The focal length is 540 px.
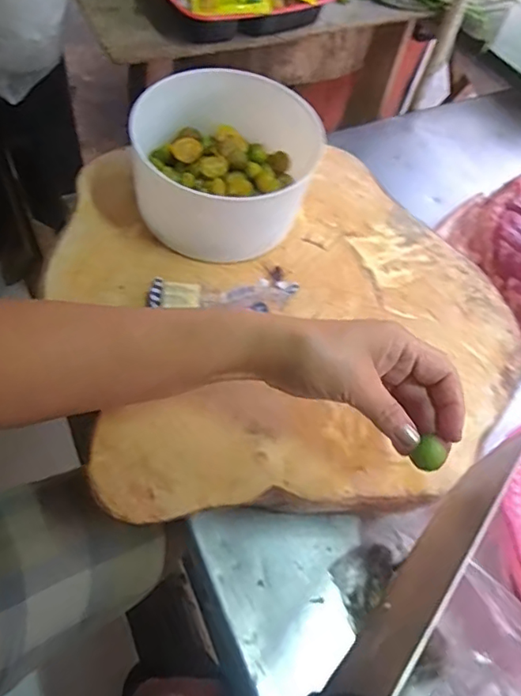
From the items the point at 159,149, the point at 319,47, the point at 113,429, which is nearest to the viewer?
the point at 113,429

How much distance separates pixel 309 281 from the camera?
1.630 ft

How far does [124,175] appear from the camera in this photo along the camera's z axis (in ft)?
1.651

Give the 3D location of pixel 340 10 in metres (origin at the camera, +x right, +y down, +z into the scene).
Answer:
(0.107, -0.455, 0.649)

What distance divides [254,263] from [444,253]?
199 mm

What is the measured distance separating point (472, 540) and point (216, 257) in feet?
0.939

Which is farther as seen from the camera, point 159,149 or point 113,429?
point 159,149

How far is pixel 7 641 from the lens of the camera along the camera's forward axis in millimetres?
465

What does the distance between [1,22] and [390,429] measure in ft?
1.910

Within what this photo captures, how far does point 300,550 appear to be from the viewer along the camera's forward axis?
0.487m

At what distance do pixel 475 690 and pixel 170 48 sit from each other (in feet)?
2.131

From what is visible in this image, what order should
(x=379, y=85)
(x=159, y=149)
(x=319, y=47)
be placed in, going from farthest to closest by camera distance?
(x=379, y=85) → (x=319, y=47) → (x=159, y=149)

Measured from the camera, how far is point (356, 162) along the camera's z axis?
582 millimetres

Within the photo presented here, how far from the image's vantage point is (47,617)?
1.576 ft

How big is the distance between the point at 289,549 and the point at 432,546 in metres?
0.163

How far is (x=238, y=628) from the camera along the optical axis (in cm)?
45.9

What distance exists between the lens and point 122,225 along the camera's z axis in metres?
0.490

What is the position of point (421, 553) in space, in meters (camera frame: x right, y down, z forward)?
(0.095, 0.115, 0.356)

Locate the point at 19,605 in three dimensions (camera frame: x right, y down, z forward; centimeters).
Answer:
(-19.0, 19.1, 46.1)

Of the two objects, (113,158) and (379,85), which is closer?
(113,158)

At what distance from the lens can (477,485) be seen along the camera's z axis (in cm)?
36.4

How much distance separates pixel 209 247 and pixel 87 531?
26.7 cm
